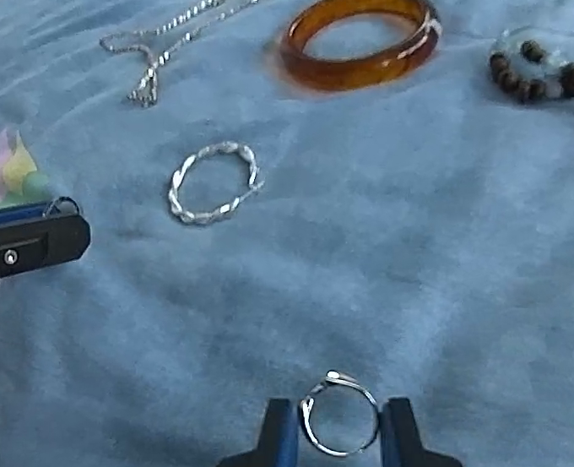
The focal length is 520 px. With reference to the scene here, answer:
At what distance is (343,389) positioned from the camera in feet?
0.457

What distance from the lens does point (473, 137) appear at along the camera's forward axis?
0.578 feet

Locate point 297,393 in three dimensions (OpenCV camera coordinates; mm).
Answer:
(3, 45, 143)

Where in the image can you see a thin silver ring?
(338, 418)

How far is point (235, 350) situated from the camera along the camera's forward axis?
0.158 m

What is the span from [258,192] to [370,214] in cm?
4.6

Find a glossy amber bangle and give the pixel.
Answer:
(359, 38)

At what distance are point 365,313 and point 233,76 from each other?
147mm

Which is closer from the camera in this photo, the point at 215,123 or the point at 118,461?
the point at 118,461

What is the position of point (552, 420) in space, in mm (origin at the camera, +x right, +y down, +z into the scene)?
(67, 47, 113)

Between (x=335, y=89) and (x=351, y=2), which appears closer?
(x=335, y=89)

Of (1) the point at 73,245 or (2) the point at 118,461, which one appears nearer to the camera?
(2) the point at 118,461

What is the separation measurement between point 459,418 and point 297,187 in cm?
10.1

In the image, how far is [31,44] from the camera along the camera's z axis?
368 millimetres

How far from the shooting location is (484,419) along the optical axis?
120 millimetres

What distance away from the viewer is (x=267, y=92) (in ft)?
0.755

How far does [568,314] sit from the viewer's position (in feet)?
0.418

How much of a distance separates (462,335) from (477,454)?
0.034 m

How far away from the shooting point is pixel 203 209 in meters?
0.200
